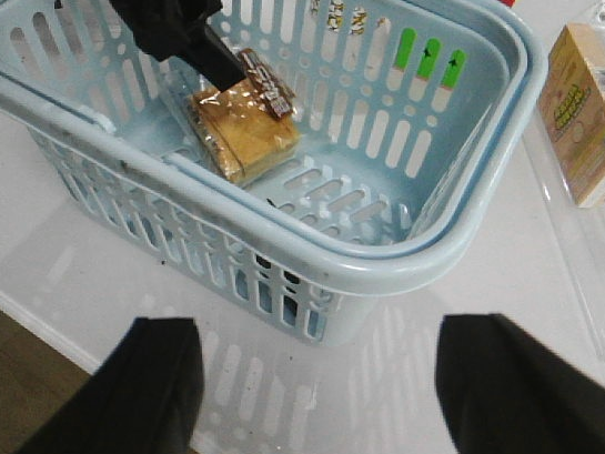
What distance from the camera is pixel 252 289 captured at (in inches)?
14.25

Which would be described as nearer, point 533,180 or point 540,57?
point 540,57

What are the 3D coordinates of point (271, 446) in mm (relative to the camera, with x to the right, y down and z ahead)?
(-20, 145, 369)

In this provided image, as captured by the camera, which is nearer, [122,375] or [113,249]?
[122,375]

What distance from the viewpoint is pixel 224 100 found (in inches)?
17.77

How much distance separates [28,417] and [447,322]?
1.21m

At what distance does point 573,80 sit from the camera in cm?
49.5

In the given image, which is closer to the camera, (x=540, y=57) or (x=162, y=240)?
(x=540, y=57)

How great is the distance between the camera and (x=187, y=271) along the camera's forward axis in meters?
0.41

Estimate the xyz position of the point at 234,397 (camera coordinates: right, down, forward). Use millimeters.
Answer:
(-47, 118, 383)

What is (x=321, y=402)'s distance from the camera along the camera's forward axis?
1.269ft

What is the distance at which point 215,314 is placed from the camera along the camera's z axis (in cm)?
41.4

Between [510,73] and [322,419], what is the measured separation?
0.26m

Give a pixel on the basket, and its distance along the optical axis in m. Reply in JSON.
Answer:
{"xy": [422, 256], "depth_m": 0.238}

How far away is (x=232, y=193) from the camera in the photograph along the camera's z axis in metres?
0.25

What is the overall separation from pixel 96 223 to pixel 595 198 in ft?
1.40

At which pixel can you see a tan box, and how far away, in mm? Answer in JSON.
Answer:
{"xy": [594, 111], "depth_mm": 464}

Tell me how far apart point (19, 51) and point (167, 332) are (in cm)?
34.3

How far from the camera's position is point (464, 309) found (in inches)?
17.15
